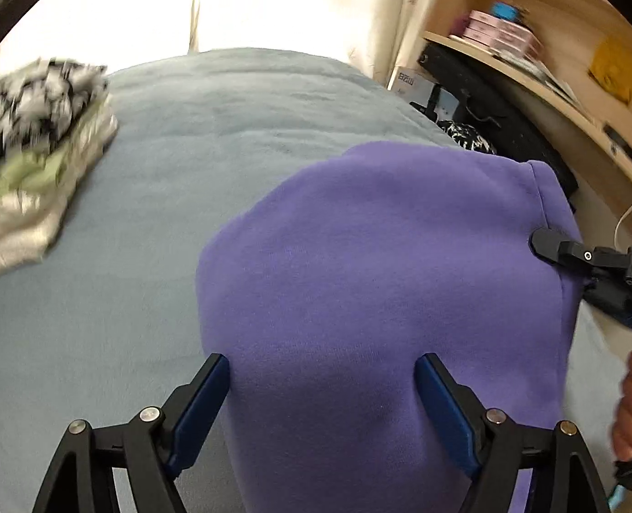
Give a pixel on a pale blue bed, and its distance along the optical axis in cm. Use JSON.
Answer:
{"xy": [239, 126], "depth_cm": 41.0}

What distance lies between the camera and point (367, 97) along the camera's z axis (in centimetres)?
60.4

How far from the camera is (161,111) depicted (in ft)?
1.36

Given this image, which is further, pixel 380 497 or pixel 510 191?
pixel 510 191

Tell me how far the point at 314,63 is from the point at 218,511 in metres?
1.04

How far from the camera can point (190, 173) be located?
1.039 ft

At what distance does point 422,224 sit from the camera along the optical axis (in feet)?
0.46

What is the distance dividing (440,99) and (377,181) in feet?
3.39

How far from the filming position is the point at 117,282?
202 millimetres

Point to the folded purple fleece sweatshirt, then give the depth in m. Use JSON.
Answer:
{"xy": [381, 295], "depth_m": 0.119}

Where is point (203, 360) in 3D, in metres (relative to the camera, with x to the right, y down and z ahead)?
(-0.080, 0.072, 0.177)

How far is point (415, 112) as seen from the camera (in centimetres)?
62.8

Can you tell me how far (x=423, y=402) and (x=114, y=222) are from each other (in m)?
0.32

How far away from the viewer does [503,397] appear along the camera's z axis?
99 millimetres

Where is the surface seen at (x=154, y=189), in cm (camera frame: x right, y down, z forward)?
(-18.9, -8.3, 28.7)

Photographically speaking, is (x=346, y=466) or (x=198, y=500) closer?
(x=346, y=466)

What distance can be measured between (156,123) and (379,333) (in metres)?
0.48

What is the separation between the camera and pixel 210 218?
27.3cm

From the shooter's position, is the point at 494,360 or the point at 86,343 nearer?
the point at 494,360
